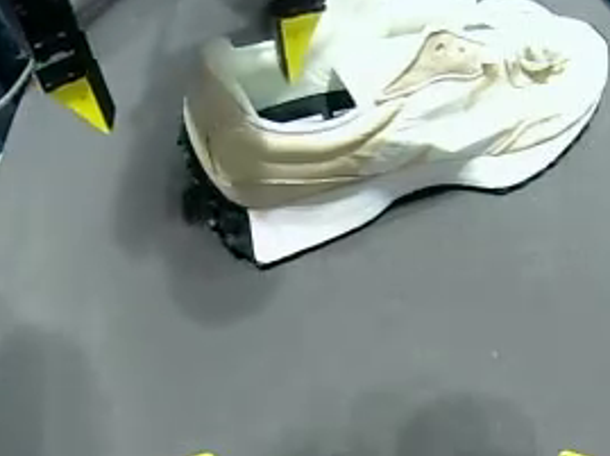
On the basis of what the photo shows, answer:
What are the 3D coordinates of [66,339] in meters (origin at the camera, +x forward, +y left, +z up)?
(0.277, 0.155, -0.065)

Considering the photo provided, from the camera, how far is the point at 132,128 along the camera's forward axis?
36.9 centimetres

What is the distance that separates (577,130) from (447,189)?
98 millimetres

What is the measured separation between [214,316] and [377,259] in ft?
0.323

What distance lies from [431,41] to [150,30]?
35.2 centimetres

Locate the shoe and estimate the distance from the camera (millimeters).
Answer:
[400, 112], 217 millimeters

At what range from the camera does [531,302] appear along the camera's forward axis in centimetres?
24.0

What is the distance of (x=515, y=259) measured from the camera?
256 mm

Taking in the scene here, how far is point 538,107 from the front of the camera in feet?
0.834

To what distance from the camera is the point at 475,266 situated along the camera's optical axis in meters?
0.258

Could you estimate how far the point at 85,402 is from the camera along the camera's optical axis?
25.2cm

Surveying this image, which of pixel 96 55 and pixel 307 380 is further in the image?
pixel 96 55

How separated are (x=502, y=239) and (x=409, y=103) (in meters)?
0.105

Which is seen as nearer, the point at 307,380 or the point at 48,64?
the point at 48,64

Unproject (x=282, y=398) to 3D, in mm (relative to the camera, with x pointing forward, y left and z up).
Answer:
(236, 13, -86)

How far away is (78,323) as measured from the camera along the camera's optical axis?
0.922 feet

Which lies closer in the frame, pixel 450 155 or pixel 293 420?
pixel 293 420

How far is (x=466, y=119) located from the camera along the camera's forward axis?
241 millimetres
